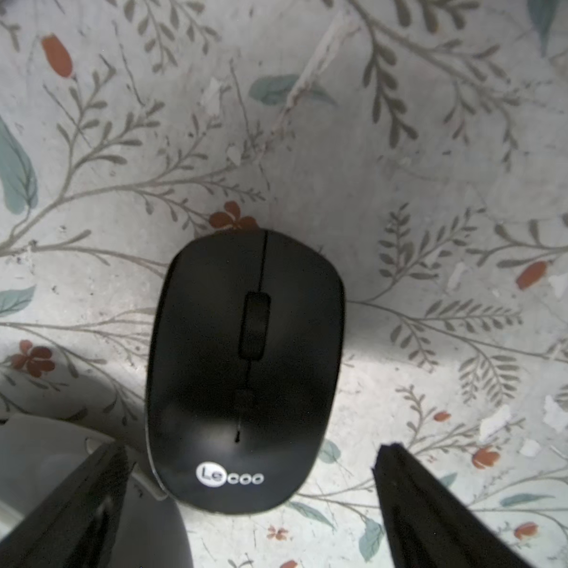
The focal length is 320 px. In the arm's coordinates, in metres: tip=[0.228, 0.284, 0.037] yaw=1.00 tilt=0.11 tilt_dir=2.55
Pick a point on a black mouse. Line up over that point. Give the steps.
Black mouse: pixel (245, 363)
Where the gripper would land: (256, 459)
Offset right in the image ≈ -0.003 m
Offset up in the image ≈ 0.029 m
Image right, in the arm's axes = (cos(yaw), sin(yaw)) = (cos(1.00), sin(1.00)) = (0.540, 0.841)
Image up, in the arm's axes = (-sin(yaw), cos(yaw)) = (-0.841, 0.540)
Move = offset right × image right + offset up × image up = -0.003 × (0.540, 0.841) + 0.029 × (-0.841, 0.540) = (-0.026, 0.013) m
Goal = tip + move = (0.228, 0.284) + (-0.026, 0.013) = (0.202, 0.297) m
Distance to move = √((-0.026)² + 0.013²) = 0.029 m
Lined up already (within 0.02 m)? 0.029 ≥ 0.02, so no
